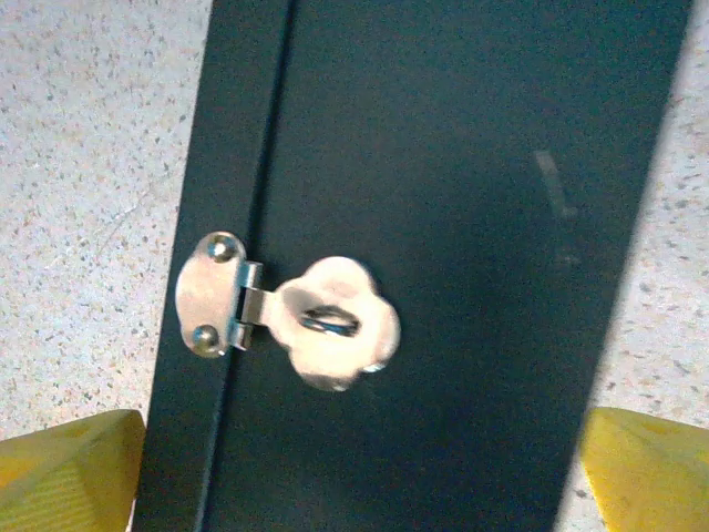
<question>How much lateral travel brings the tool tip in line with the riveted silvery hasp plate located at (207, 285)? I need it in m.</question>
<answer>I'd say 0.027 metres to the left.</answer>
